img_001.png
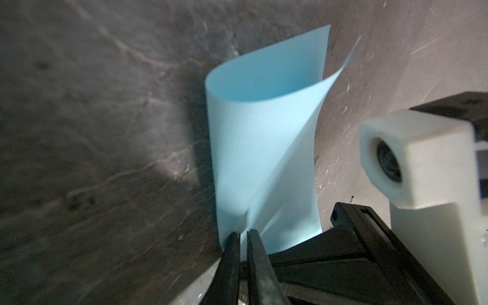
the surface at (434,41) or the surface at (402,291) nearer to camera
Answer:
The surface at (402,291).
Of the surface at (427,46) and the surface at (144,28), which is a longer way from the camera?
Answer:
The surface at (427,46).
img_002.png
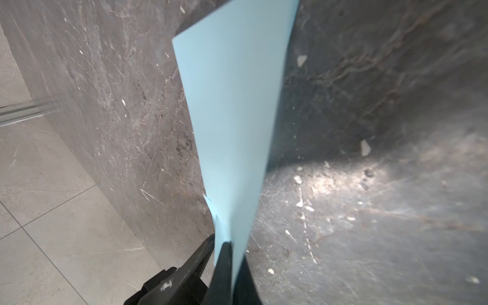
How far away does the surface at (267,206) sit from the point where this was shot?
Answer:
12.7 cm.
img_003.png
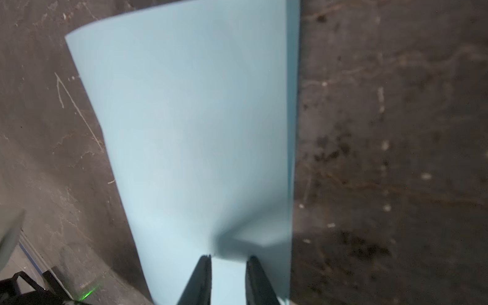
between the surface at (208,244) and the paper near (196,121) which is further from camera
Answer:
The surface at (208,244).
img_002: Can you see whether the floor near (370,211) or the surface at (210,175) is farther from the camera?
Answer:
The surface at (210,175).
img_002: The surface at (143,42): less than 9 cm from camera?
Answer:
No.
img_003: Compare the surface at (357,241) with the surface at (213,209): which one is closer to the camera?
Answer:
The surface at (357,241).
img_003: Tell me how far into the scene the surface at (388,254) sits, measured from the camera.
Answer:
6.7 cm.
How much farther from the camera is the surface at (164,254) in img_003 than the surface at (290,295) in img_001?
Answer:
4.3 cm.
